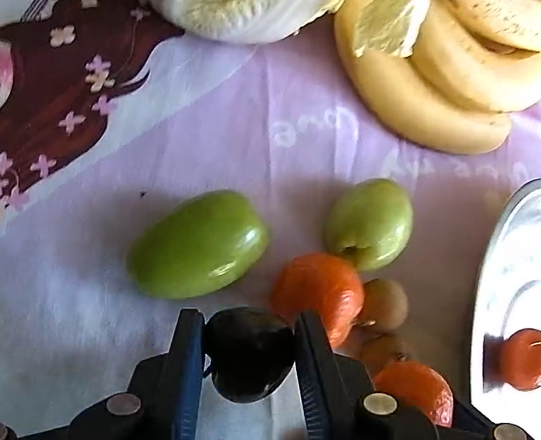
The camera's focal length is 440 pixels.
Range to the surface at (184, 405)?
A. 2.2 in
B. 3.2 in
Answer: B. 3.2 in
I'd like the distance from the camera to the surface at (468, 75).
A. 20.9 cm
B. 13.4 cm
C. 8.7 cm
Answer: A. 20.9 cm
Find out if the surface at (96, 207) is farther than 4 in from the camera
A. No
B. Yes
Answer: B. Yes
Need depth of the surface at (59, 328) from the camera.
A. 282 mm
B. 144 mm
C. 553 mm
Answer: B. 144 mm
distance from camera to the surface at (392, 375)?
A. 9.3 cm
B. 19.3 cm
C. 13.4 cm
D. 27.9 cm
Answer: C. 13.4 cm
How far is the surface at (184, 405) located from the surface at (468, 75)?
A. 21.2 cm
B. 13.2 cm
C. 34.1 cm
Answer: A. 21.2 cm
